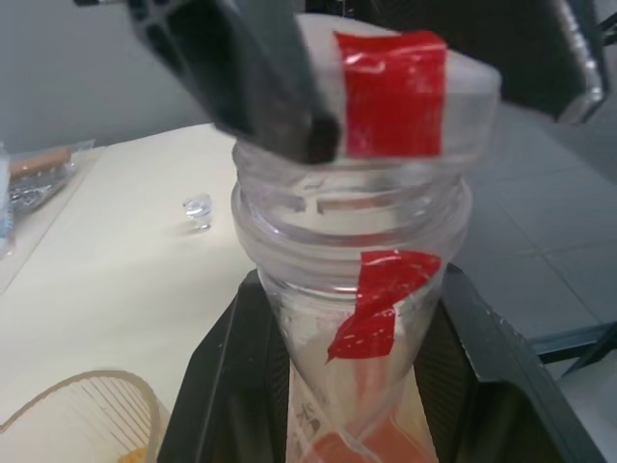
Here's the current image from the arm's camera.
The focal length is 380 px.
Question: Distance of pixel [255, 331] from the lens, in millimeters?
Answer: approx. 62 mm

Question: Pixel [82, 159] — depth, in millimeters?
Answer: approx. 600 mm

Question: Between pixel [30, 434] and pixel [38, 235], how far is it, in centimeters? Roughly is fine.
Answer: approx. 36 cm

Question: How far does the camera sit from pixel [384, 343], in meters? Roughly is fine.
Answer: approx. 0.06 m

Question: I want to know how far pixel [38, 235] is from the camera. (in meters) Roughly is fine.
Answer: approx. 0.43 m

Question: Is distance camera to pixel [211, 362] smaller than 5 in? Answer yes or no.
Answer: yes

